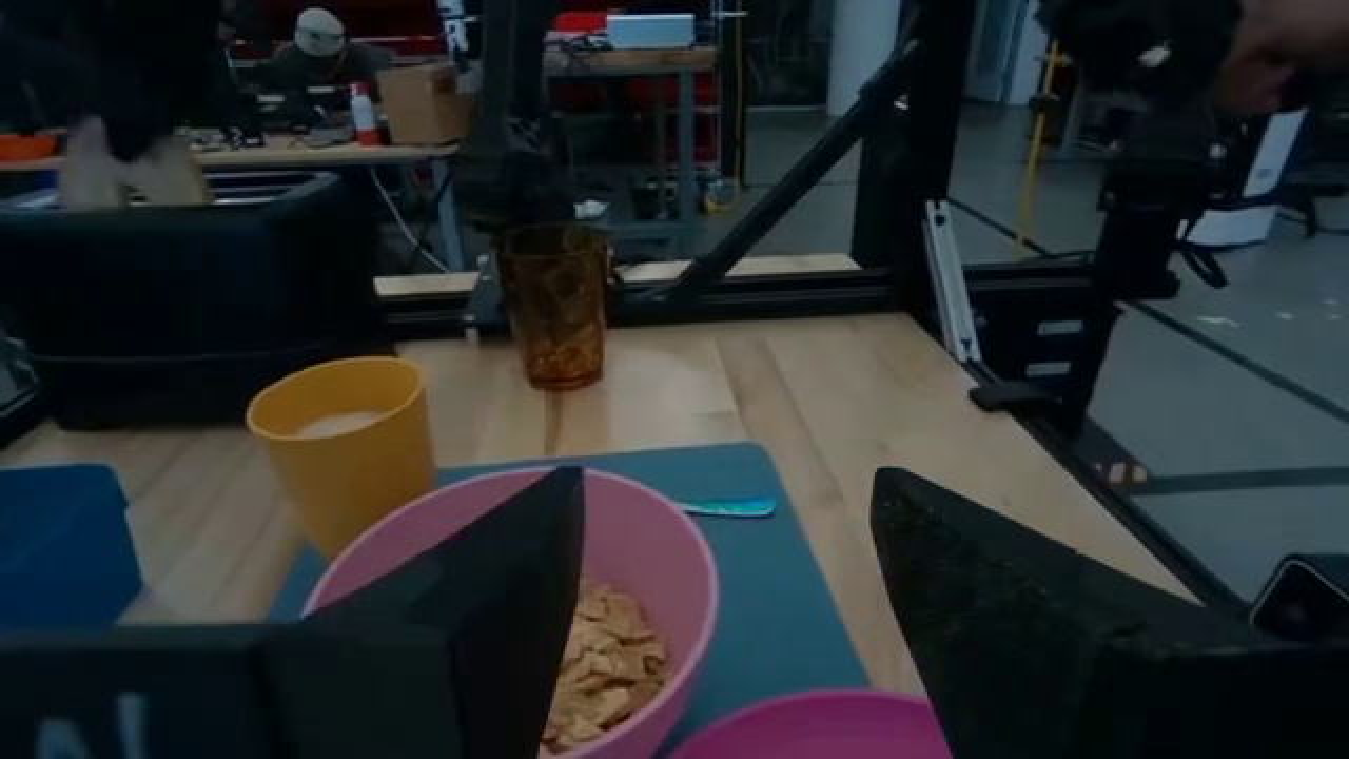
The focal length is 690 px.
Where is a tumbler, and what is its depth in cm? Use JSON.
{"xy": [551, 302], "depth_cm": 51.7}
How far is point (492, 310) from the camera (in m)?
0.646
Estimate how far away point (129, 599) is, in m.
0.356
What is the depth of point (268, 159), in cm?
252.1
